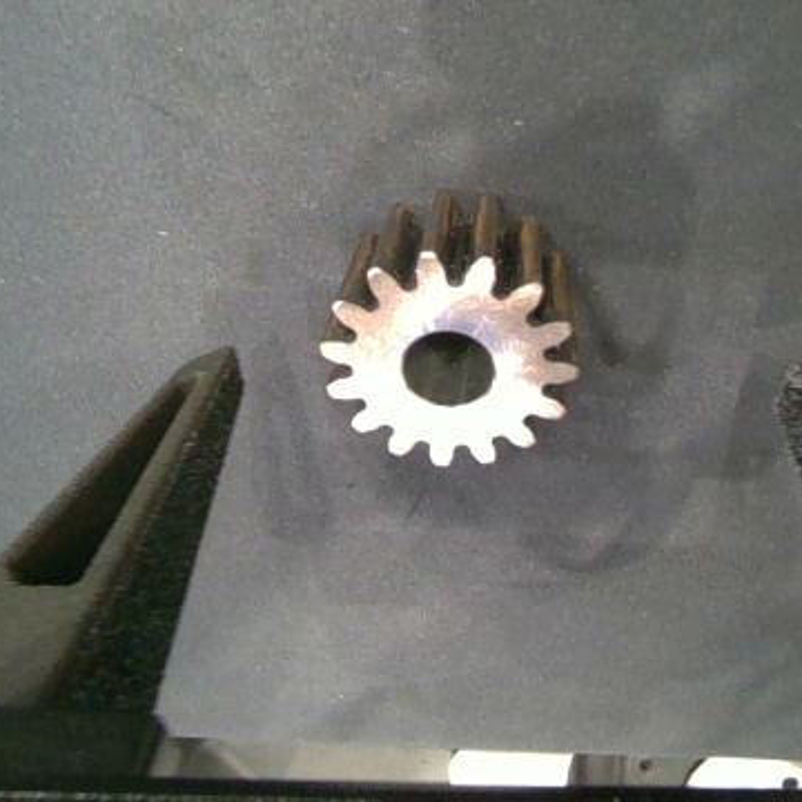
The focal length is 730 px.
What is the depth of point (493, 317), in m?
0.111
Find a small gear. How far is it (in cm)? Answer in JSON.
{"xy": [453, 348], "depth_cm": 12.5}
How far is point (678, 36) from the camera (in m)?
0.108
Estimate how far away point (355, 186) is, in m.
0.125
